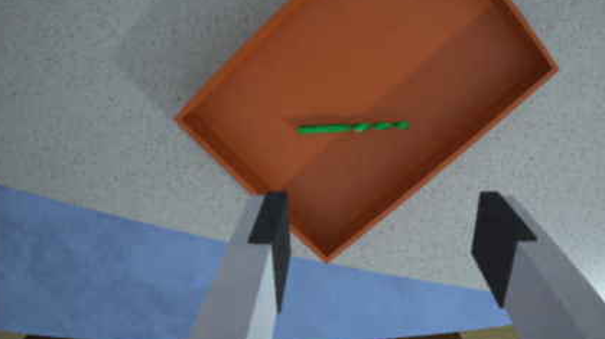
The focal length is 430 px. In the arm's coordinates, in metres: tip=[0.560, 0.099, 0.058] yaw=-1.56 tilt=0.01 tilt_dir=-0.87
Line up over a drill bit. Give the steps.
Drill bit: at (350, 127)
Spot straight below the gripper: (361, 133)
Gap right in the image ≈ -0.008 m
Gap up in the image ≈ 0.005 m
Image right, in the arm's axes = (cos(yaw), sin(yaw)) = (cos(-1.56), sin(-1.56)) = (0.011, -1.000)
Image up, in the arm's axes = (-sin(yaw), cos(yaw)) = (1.000, 0.011)
Move = gap right × image right + gap up × image up = -0.008 × (0.011, -1.000) + 0.005 × (1.000, 0.011) = (0.005, 0.008) m
Goal = tip + move = (0.560, 0.099) + (0.005, 0.008) = (0.565, 0.107) m
Length of the move = √(0.005² + 0.008²) = 0.009 m
Already lined up (within 0.02 m)? 0.009 < 0.02, so yes
